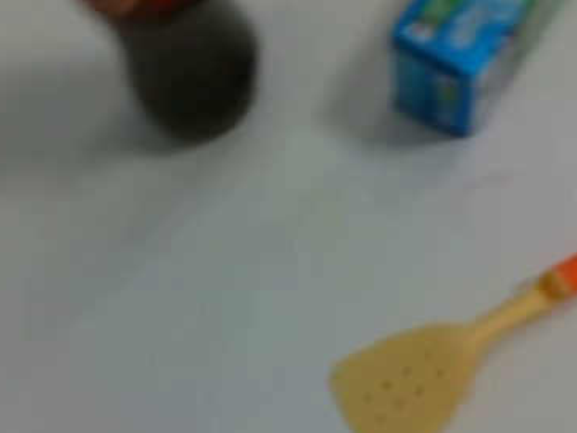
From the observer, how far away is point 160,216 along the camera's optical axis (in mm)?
460

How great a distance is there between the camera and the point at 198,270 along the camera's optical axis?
0.446 meters

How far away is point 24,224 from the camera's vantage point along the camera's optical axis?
1.547ft

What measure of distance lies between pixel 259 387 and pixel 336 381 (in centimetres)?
3.4

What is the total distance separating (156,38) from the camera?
0.394 metres

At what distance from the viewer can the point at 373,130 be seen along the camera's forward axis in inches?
18.09

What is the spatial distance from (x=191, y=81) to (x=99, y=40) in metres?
0.099

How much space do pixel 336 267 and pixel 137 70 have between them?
4.88 inches

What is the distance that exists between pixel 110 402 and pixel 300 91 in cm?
17.4

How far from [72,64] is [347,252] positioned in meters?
0.180

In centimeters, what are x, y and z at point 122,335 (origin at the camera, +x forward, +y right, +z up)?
(44.0, -7.6, -5.5)

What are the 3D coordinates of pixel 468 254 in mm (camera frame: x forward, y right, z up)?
(427, 79, -17)

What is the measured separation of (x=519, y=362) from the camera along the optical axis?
405mm

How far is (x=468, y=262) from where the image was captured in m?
0.425

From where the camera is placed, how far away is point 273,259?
442mm

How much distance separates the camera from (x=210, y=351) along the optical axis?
0.430 m

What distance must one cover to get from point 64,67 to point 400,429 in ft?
0.829

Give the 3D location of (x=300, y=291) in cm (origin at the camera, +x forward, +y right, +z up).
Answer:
(43.3, 0.5, -3.4)
